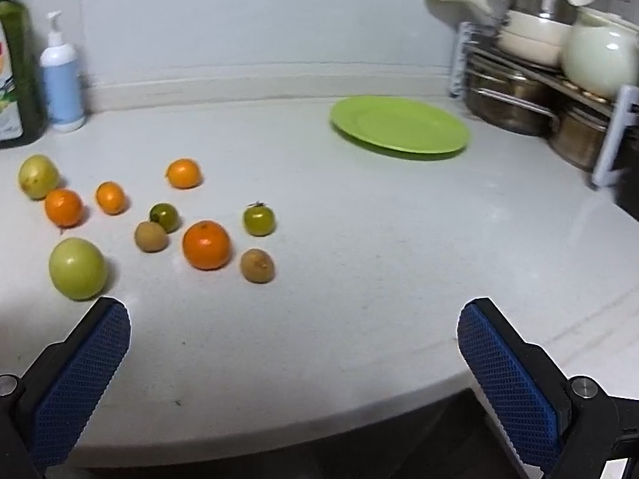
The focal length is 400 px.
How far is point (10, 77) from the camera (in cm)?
45.8
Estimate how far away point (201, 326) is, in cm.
27.9
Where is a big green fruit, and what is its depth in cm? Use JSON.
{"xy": [76, 263], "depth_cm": 27.2}
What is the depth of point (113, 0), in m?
0.563
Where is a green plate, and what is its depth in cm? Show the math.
Position in the image: (394, 124)
Edges: (331, 111), (468, 138)
Size in the image = sqrt((468 - 331)^2 + (138 - 111)^2) = 140 px
Real size ≈ 21.8 cm
Distance from the camera = focal length * real size / size in the image = 400 * 21.8 / 140 = 62.3 cm
